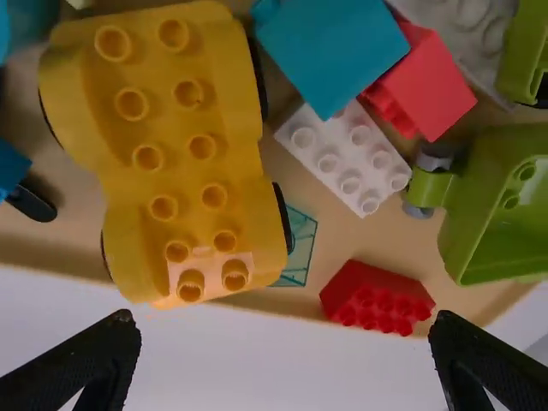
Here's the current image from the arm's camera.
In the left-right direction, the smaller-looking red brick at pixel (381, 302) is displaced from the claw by 5.6 centimeters to the right.
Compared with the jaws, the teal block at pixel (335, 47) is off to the right.
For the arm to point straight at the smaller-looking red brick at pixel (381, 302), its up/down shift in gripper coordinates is 5.7 centimeters down.
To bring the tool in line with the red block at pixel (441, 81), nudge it right.
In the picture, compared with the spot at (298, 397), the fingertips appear higher.
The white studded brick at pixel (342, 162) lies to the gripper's right.
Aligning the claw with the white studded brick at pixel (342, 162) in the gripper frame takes 2.5 centimeters to the right and 2.9 centimeters up.
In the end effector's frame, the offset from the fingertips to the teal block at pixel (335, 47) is 1.5 centimeters to the right, 7.2 centimeters up and 3.6 centimeters forward.
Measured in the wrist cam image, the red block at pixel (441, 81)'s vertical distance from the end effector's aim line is 6.3 centimeters up.
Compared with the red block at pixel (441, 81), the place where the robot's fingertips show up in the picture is lower.
